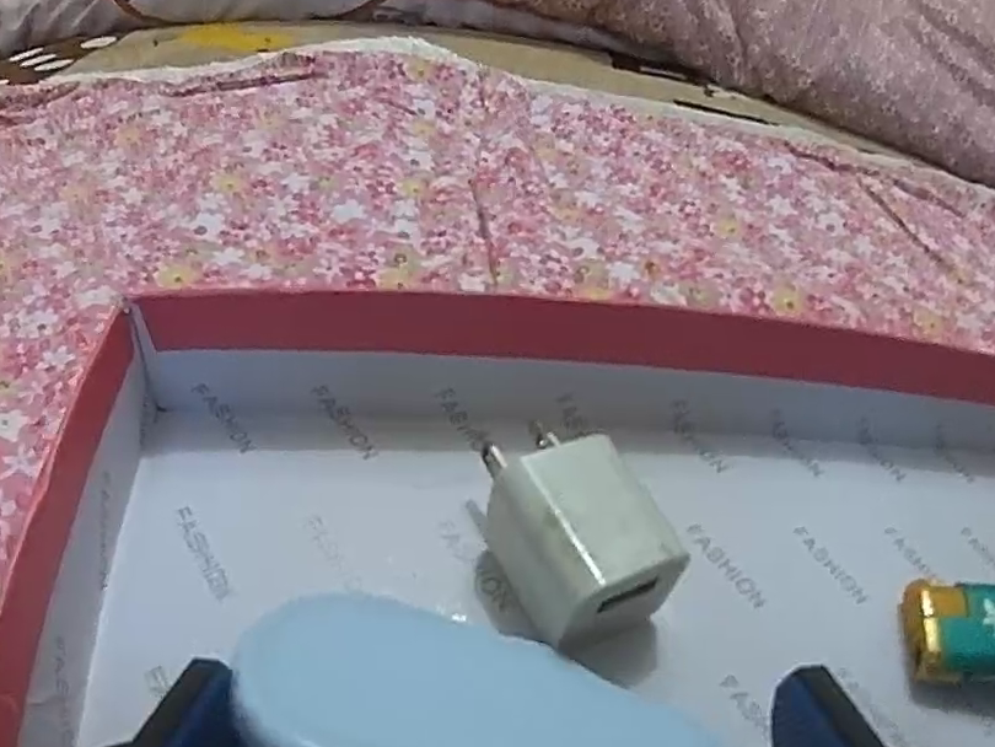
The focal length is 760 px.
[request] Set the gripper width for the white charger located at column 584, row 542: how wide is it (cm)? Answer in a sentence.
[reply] For the white charger located at column 584, row 542, the width is 2.9 cm.
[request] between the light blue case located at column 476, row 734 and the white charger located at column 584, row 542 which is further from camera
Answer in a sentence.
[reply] Ranking the light blue case located at column 476, row 734 and the white charger located at column 584, row 542 by depth, the farther comes out as the white charger.
